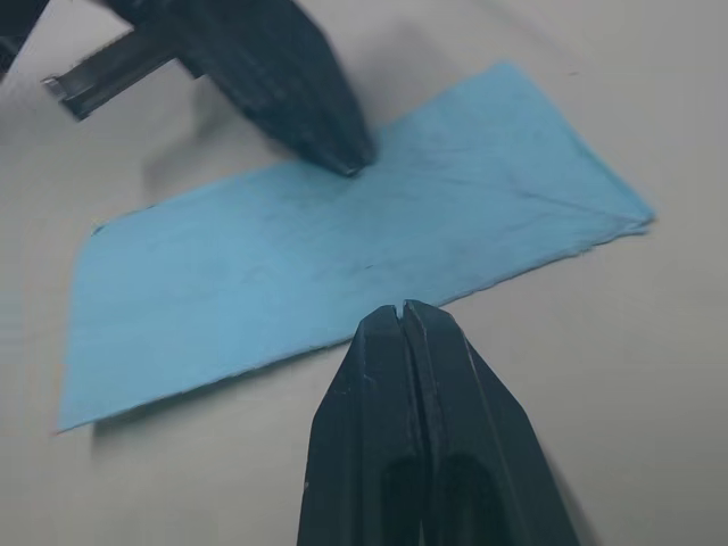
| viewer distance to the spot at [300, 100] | 123 millimeters |
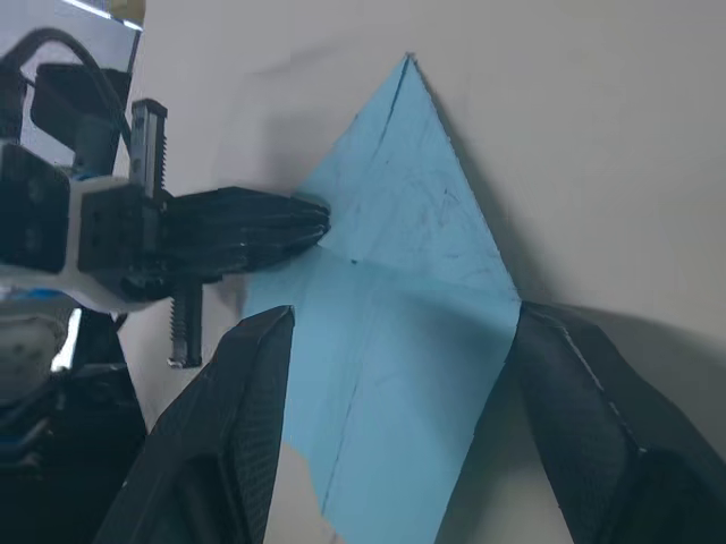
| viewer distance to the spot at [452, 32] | 127 millimeters |
